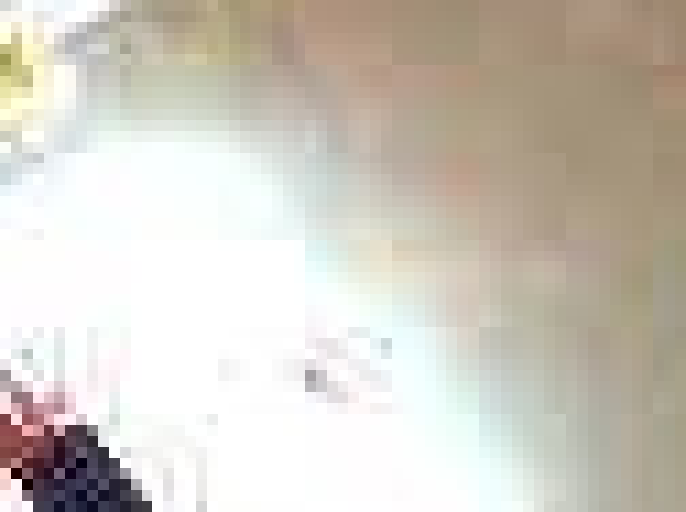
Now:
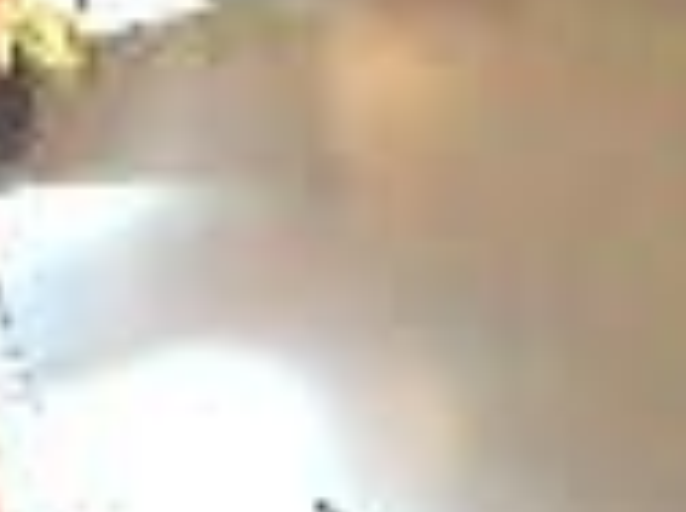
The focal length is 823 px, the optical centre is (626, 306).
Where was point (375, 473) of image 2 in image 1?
[357, 311]
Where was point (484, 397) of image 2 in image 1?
[470, 238]
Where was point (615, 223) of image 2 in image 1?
[618, 56]
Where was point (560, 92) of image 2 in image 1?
out of view
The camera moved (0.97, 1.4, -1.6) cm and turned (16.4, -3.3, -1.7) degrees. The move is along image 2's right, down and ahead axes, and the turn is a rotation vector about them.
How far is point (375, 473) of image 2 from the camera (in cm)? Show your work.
Match in image 1: (357, 311)
Lens distortion: too large to triangulate
Depth ≈ 23.6 cm
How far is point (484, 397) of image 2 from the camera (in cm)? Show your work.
Match in image 1: (470, 238)
Lens distortion: small
With the camera's turn undone = (470, 238) rotated by (-16.4, 3.3, 1.7) degrees = (515, 472)
Parallax in y = 472 - 397 = 75 px
Pixels from centre = 472 - 306 = 166 px
Depth = (focal length × move down - pixels from centre × move ahead) / parallax = (823 × 1.4 - 166 × (-1.6)) / 75 = (1152.2 - (-265.6)) / 75 = 1417.8 / 75 = 18.9 cm
